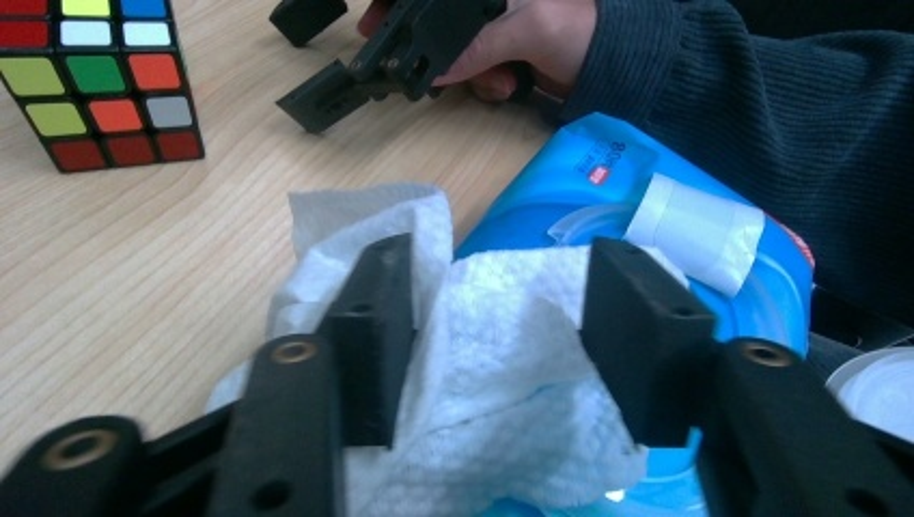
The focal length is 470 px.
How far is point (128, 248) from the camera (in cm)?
18.4
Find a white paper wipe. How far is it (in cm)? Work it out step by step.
Position in the image: (703, 227)
Opposite edges: (643, 202), (752, 257)
Apparent span = √((752 − 643)² + (257 − 202)²) = 122 px
True span ≈ 3.9 cm
Depth = focal length × true span / apparent span = 470 × 3.9 / 122 = 15.0 cm
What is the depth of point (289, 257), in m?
0.200
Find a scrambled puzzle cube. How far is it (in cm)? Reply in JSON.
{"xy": [93, 74], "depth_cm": 16.8}
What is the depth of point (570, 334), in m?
0.106
